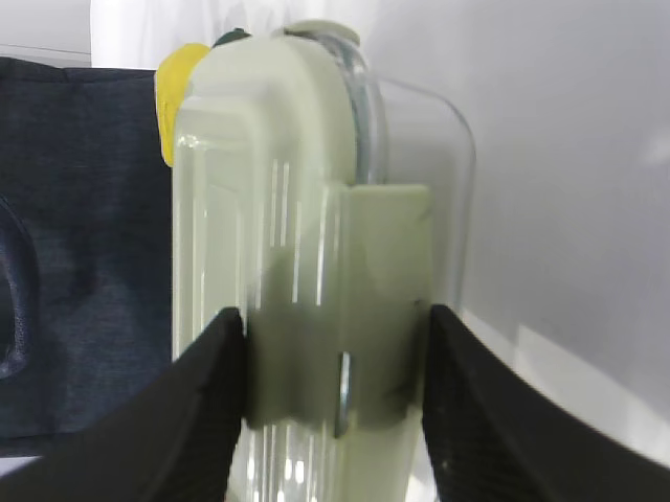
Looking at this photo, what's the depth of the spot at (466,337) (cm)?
Around 10.0 cm.

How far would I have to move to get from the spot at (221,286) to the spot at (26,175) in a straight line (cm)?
Around 20.6 cm.

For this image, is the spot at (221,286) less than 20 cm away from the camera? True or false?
True.

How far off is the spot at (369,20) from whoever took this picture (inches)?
Around 7.1 in.

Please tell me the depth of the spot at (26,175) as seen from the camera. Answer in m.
Around 0.283 m.

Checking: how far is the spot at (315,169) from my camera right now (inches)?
Around 3.8 in.

